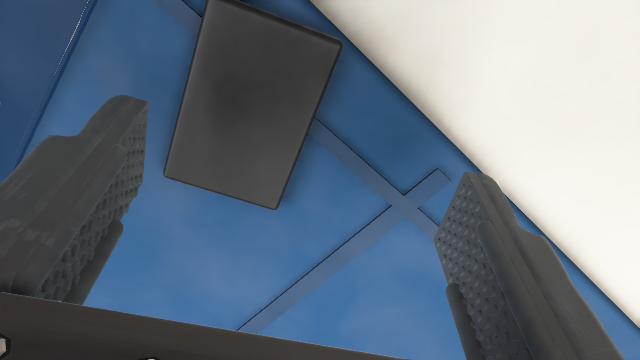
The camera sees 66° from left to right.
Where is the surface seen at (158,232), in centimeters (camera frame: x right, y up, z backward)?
(-6.6, -2.1, -20.4)

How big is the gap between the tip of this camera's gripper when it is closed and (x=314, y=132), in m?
0.03

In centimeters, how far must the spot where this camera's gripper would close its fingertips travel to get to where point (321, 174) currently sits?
3.7

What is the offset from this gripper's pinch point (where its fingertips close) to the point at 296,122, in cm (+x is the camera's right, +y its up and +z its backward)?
(-0.3, 1.9, -1.9)

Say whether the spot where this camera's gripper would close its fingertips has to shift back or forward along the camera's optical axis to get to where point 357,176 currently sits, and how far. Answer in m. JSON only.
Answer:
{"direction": "forward", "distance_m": 0.038}

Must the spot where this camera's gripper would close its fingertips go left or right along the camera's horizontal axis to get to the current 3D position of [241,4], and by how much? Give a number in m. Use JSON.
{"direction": "left", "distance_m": 0.019}

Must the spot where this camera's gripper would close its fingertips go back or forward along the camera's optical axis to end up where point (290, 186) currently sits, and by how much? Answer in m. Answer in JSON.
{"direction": "forward", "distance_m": 0.040}

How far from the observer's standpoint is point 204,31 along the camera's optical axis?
0.16 metres

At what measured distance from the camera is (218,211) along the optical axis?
0.20 metres

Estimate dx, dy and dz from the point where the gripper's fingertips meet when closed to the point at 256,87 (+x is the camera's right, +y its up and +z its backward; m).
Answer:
(-0.016, 0.030, -0.012)

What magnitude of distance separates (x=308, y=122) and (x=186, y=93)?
0.04 m

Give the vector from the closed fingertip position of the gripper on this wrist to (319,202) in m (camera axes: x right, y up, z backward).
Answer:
(0.005, -0.010, -0.043)

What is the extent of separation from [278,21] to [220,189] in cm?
6.6

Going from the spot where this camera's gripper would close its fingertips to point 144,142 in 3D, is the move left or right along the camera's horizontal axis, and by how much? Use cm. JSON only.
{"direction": "left", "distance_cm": 4.5}

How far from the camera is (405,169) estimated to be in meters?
0.19

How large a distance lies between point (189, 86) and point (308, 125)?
0.04 m

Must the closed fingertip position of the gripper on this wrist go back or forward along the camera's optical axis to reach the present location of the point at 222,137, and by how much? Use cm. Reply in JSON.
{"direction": "forward", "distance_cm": 2.2}

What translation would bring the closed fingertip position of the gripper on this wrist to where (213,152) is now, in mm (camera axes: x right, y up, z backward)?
(-33, 9, -25)

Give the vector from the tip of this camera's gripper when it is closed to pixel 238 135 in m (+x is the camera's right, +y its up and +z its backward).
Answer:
(-0.023, 0.014, -0.021)

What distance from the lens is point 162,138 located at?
0.18 meters
